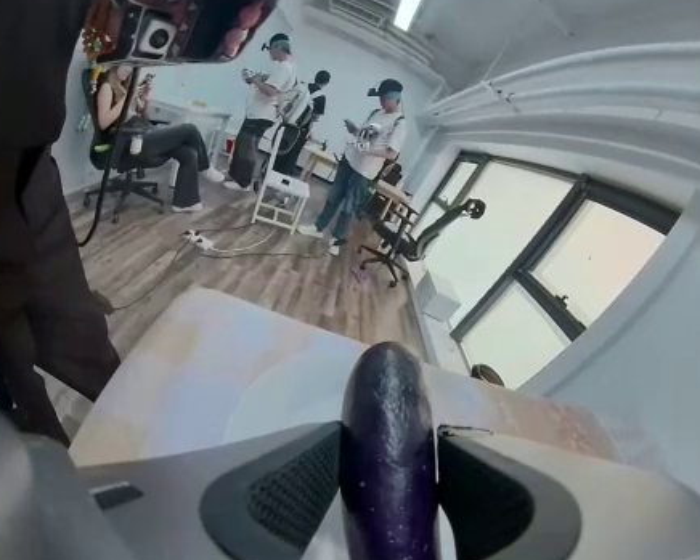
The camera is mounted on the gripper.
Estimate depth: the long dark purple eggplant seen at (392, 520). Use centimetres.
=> Looks like 6.2 cm.
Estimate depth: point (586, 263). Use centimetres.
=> Looks like 108.3 cm.
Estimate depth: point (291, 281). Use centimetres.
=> Looks like 177.6 cm.
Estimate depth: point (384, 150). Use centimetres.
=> Looks like 190.9 cm.
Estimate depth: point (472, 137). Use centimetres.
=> Looks like 266.1 cm.
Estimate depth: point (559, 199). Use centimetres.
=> Looks like 143.4 cm.
